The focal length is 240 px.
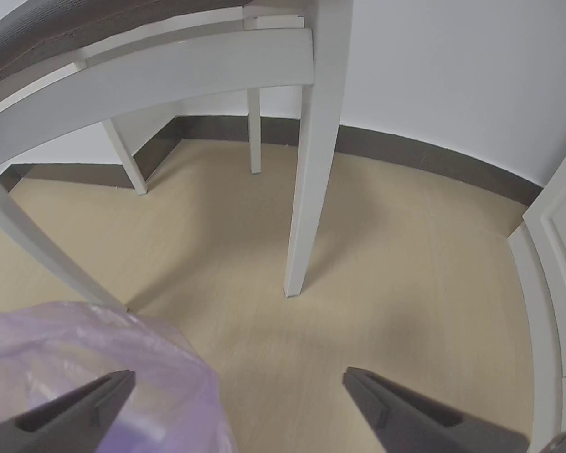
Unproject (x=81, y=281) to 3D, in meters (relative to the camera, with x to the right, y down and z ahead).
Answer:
(-0.293, 0.075, 0.259)

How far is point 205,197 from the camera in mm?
582

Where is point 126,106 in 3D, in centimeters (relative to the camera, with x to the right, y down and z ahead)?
(-10.0, -8.5, 13.0)

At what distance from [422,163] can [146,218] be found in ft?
2.648

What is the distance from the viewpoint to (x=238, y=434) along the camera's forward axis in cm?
26.3

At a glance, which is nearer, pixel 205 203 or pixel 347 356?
pixel 347 356

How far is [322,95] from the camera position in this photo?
0.553 ft

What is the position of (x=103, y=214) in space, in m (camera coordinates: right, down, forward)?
(-0.491, -0.046, 0.538)

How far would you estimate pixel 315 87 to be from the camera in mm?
163

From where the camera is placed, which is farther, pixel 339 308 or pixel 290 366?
pixel 339 308

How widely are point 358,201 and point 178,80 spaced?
52.6cm

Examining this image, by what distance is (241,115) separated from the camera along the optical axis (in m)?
0.688

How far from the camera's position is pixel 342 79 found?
6.30 inches

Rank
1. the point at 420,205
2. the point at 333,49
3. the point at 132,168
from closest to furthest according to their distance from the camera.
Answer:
the point at 333,49, the point at 132,168, the point at 420,205

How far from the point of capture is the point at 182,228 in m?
0.512

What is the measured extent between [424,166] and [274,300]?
2.054 ft

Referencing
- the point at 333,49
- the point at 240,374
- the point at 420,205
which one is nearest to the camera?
the point at 333,49

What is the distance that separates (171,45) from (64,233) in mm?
680

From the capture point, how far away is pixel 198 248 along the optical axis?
0.478 meters

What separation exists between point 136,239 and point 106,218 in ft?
0.497

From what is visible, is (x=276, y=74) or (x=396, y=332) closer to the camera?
(x=276, y=74)

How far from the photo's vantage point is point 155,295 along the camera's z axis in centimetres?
40.0

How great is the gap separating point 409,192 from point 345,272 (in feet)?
1.109
